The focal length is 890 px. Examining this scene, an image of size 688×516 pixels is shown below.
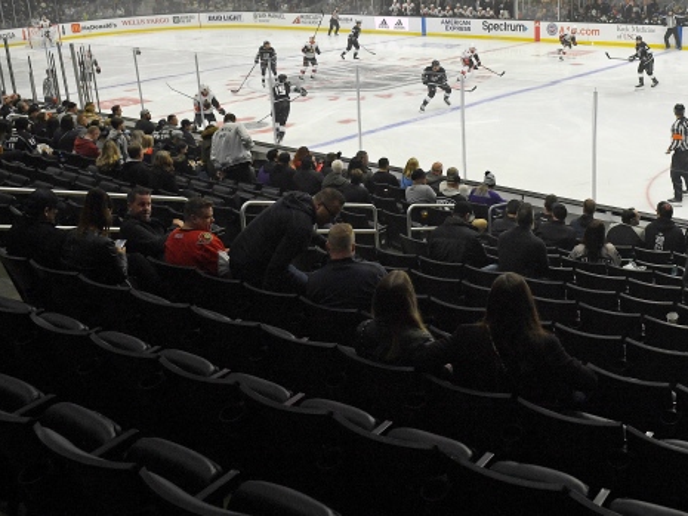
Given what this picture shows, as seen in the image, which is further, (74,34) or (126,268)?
(74,34)

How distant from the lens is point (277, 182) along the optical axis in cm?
1143

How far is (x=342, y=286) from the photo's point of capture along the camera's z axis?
4942 millimetres

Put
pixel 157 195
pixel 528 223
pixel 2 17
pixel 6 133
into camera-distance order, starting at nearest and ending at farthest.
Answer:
1. pixel 528 223
2. pixel 157 195
3. pixel 6 133
4. pixel 2 17

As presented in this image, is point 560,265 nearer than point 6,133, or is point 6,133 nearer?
point 560,265

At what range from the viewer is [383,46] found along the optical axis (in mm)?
31043

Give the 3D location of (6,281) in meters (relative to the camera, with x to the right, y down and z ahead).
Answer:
(-2.83, 0.20, 7.51)

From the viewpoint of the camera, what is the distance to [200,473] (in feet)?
10.5

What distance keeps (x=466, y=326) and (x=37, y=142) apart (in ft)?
37.0

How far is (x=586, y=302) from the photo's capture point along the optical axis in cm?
647

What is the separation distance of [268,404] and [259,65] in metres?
22.5

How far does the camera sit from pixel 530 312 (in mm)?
3696

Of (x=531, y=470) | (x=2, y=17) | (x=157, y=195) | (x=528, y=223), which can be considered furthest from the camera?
(x=2, y=17)

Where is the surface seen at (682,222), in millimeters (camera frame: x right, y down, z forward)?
(4280, -448, 11137)

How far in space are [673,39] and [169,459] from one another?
26091 millimetres

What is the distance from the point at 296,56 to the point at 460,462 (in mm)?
27380

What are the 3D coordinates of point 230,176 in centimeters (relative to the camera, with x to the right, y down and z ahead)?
(-162, -116, 1266)

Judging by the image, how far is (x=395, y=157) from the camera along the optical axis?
15728 mm

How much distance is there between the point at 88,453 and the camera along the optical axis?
330cm

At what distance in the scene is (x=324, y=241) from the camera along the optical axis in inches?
334

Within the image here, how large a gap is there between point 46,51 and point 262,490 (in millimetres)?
20834

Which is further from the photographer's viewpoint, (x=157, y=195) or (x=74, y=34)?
(x=74, y=34)

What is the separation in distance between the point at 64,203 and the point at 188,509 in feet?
20.0
